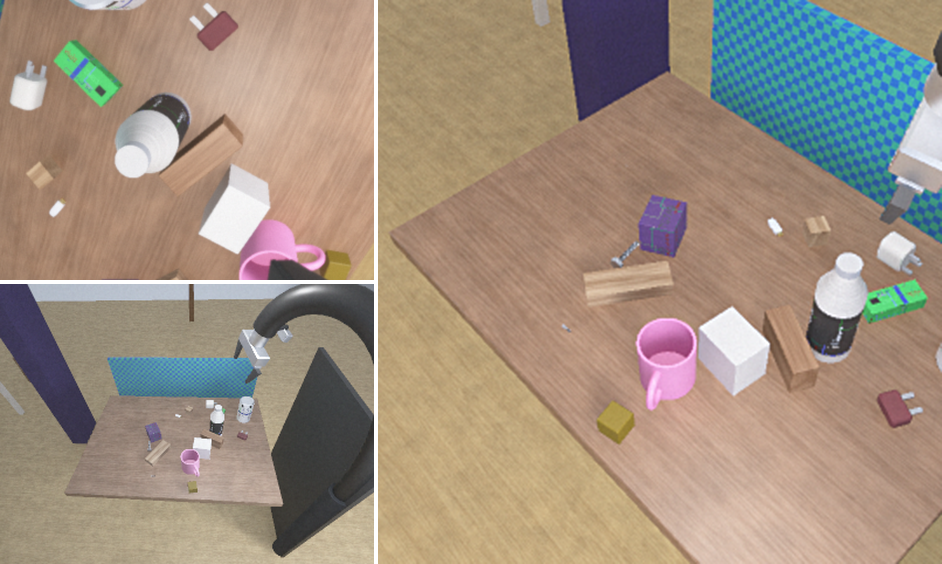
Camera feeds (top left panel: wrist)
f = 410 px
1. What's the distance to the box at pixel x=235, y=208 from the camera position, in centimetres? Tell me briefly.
Roughly 45.9 cm.
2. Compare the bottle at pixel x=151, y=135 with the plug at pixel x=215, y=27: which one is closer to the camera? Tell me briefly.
The bottle, it seems.
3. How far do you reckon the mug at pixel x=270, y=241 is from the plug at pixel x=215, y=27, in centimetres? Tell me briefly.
Around 25.9 cm, point to point.
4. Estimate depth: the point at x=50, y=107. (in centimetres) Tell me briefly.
About 53.3 cm from the camera.
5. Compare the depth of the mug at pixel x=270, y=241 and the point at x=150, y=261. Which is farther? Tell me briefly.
It's the point at x=150, y=261.
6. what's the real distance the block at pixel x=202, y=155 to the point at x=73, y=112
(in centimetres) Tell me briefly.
~18.6 cm
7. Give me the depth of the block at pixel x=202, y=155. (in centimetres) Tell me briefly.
It's about 47.0 cm away.
